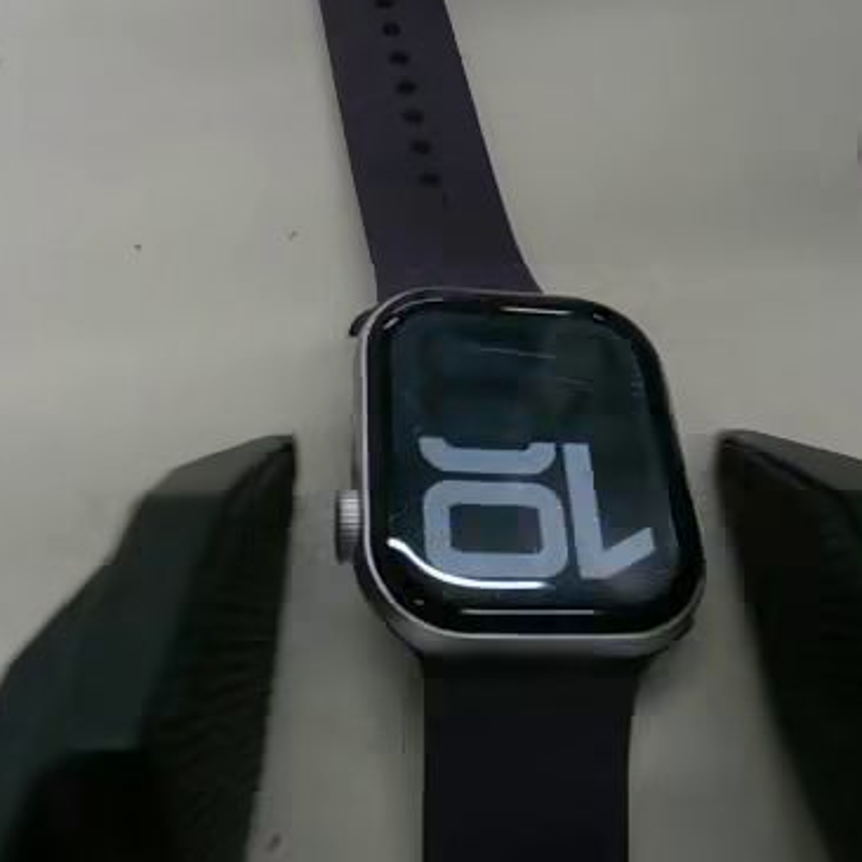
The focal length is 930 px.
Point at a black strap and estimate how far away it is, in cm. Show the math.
Location: (425, 177)
Opposite edges: (341, 112), (465, 73)
Apparent size = sqrt((465 - 341)^2 + (112 - 73)^2) = 130 px
Real size: about 1.9 cm
Depth = focal length * real size / apparent size = 930 * 1.9 / 130 = 13.6 cm
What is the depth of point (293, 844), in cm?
8.7
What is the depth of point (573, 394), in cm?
9.8
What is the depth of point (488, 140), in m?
0.128
